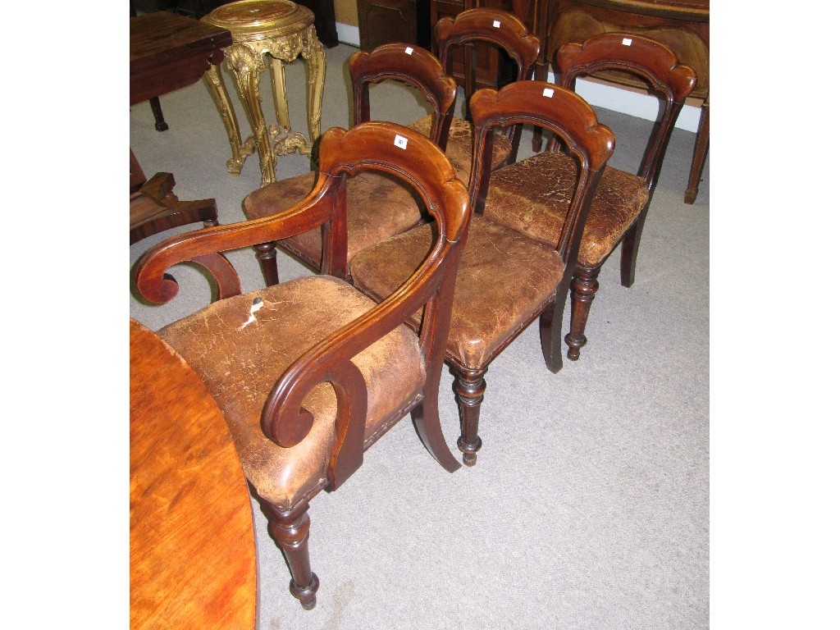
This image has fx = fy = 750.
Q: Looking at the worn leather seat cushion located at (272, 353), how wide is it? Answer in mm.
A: 494mm
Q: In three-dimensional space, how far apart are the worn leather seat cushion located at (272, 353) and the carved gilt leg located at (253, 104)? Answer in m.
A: 1.645m
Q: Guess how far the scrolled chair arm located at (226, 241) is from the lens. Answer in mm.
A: 1430mm
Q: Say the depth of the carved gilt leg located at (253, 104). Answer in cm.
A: 279.3cm
